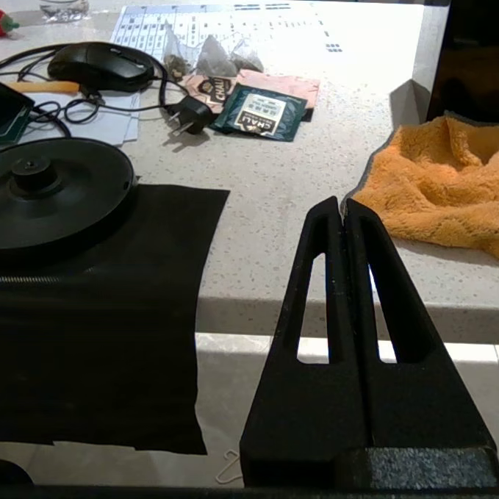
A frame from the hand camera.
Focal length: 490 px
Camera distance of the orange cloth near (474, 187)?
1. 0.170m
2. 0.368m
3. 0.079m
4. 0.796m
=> 2
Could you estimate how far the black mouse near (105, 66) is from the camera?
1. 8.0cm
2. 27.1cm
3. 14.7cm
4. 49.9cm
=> 4
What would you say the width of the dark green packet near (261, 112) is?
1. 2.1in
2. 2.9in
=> 2
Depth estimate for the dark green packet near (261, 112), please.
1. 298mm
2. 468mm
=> 2
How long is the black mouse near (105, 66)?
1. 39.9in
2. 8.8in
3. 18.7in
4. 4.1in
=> 4
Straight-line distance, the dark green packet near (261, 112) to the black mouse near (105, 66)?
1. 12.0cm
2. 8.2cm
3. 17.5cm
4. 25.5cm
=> 3
